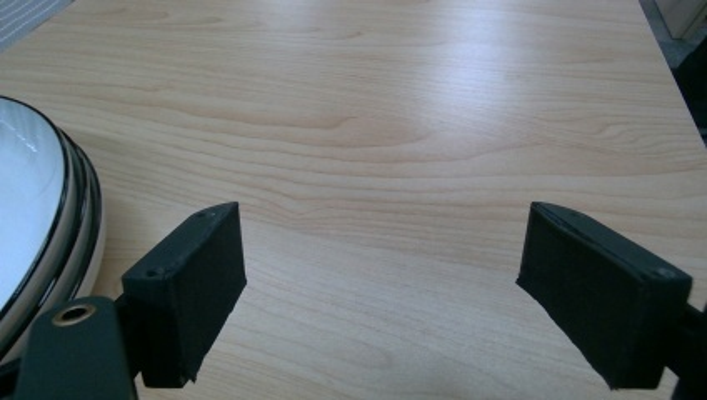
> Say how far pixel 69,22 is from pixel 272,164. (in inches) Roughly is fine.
around 10 in
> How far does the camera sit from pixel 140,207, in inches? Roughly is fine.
around 7 in
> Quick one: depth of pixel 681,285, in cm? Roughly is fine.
around 6 cm
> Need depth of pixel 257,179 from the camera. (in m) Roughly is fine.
around 0.20 m
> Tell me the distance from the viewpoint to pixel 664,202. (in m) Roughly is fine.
around 0.18 m
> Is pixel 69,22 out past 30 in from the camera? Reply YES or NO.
NO
